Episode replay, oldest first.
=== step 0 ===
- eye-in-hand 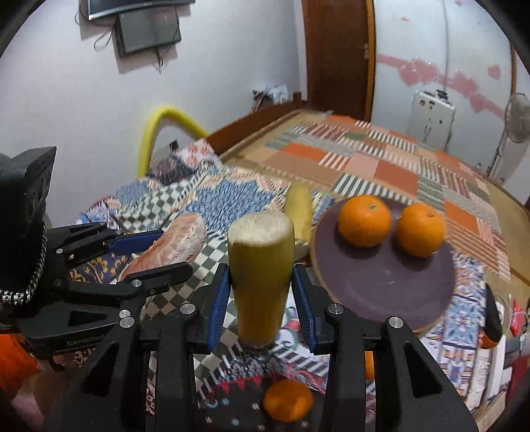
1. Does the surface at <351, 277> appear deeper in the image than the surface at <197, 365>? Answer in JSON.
{"result": true}
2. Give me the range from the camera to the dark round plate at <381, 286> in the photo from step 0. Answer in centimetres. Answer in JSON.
{"result_cm": 18.3}
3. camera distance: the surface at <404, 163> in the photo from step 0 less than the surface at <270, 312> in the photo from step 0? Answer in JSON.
{"result": false}
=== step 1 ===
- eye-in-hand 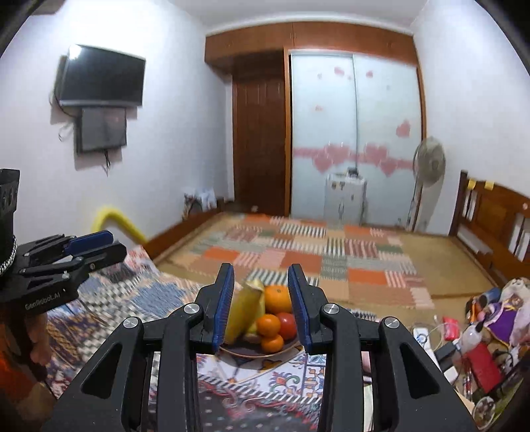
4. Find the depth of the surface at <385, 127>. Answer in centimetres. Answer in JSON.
{"result_cm": 166.0}
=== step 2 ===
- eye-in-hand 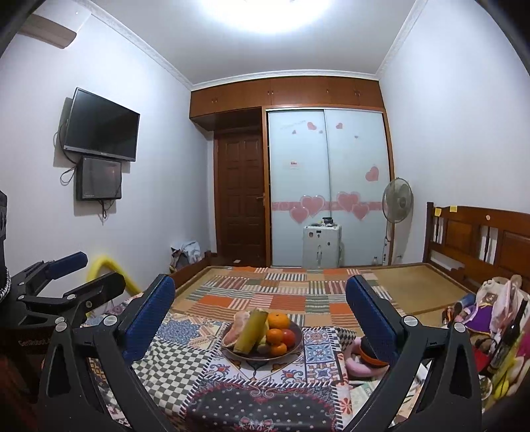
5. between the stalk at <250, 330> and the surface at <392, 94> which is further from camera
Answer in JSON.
{"result": "surface at <392, 94>"}
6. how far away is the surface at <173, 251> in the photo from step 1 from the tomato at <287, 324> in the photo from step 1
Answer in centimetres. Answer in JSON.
{"result_cm": 87.8}
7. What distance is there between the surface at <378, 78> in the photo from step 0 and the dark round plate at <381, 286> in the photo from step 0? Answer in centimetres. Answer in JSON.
{"result_cm": 201.0}
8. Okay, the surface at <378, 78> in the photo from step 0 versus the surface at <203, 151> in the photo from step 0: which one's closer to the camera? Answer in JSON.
{"result": "surface at <203, 151> in the photo from step 0"}
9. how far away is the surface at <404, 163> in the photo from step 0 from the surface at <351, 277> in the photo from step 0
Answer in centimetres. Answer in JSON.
{"result_cm": 78.6}
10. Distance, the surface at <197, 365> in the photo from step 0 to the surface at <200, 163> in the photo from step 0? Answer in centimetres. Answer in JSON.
{"result_cm": 57.5}
